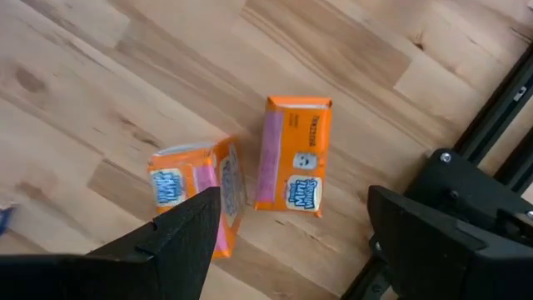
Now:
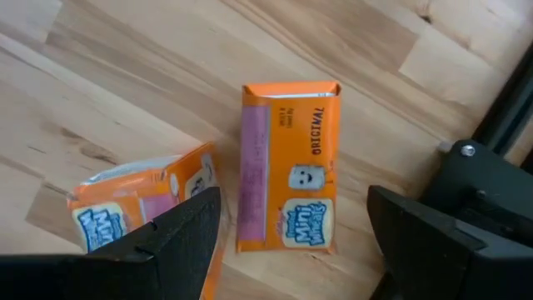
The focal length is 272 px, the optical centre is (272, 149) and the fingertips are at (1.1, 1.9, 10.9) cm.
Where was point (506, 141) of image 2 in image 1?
[480, 152]
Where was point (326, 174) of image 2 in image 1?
[318, 160]
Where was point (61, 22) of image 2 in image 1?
[128, 35]
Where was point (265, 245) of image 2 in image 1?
[273, 206]
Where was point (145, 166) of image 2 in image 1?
[196, 147]
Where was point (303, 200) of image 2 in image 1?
[301, 176]
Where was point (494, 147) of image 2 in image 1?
[468, 157]
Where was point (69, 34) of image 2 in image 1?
[134, 44]
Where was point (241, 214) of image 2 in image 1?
[260, 183]
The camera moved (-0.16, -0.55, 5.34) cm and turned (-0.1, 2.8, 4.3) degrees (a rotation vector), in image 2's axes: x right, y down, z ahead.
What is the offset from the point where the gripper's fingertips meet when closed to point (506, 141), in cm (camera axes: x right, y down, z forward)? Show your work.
Match in image 1: (480, 152)
Lens distortion: small
Corrected for the turn = (480, 152) rotated by (0.1, -2.8, -4.3) degrees = (459, 137)
Parallax in x = 459 - 506 = -47 px
Pixels from centre = 459 - 272 = 187 px
Depth = (focal length * move right - pixels from centre * move ahead) / parallax = (272 * (-0.16) - 187 * 5.34) / (-47) = (-43.52 - 998.58) / (-47) = -1042.1 / (-47) = 22.2 cm
Right of the camera: about 19.5 cm
Down from the camera: about -0.7 cm
From the fingertips = (right, down, depth) - fingertips = (19.5, -0.7, 22.2) - (1.1, 1.9, 10.9) = (18.4, -2.6, 11.3) cm
Would the fingertips close on that exact spot? no
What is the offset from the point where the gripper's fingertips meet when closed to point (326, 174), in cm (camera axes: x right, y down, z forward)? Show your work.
Match in image 1: (318, 160)
Lens distortion: small
Corrected for the turn = (318, 160) rotated by (0.1, -2.8, -4.3) degrees = (305, 156)
Parallax in x = 305 - 326 = -21 px
Pixels from centre = 305 - 272 = 33 px
Depth = (focal length * move right - pixels from centre * move ahead) / parallax = (272 * (-0.16) - 33 * 5.34) / (-21) = (-43.52 - 176.22) / (-21) = -219.74 / (-21) = 10.5 cm
Right of the camera = (x - centre x) * depth / focal length = (326 - 272) * 10.5 / 272 = 2.1 cm
Down from the camera = (y - centre y) * depth / focal length = (174 - 149) * 10.5 / 272 = 1.0 cm
From the fingertips = (right, down, depth) - fingertips = (2.1, 1.0, 10.5) - (1.1, 1.9, 10.9) = (1.0, -0.9, -0.4) cm
Would the fingertips close on that exact spot? yes
